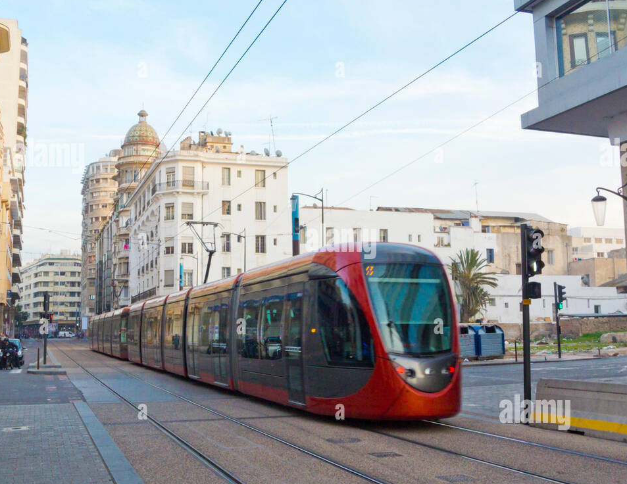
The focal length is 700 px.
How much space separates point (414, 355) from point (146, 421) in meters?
5.13

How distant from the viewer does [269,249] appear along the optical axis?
6182cm

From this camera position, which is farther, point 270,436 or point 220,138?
point 220,138

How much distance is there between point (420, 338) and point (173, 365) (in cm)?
1353

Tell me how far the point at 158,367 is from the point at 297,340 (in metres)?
13.8

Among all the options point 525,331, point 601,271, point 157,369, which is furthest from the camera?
point 601,271

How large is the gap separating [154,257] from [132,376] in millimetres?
42407

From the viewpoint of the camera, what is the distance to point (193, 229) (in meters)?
51.9

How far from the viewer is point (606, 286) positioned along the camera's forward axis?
6932 centimetres

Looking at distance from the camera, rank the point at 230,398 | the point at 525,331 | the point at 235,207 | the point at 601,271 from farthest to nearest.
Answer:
the point at 601,271 > the point at 235,207 > the point at 230,398 > the point at 525,331

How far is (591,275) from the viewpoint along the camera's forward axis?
7434cm

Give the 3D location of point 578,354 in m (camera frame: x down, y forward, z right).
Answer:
(6.08, 36.74, 14.28)

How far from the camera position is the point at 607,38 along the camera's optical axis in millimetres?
13814

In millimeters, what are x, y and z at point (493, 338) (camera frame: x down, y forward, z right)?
(4836, 34400, 9009)

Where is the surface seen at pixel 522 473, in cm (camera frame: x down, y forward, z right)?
(265, 779, 239)

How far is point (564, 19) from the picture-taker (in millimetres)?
15047

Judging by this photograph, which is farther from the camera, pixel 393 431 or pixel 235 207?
pixel 235 207

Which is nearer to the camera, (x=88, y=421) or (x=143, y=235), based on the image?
(x=88, y=421)

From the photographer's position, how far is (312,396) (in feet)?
39.6

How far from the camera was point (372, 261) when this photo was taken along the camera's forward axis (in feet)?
37.0

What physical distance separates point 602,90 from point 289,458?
30.5ft

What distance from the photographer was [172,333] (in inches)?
891

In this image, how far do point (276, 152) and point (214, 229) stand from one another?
17.6 metres
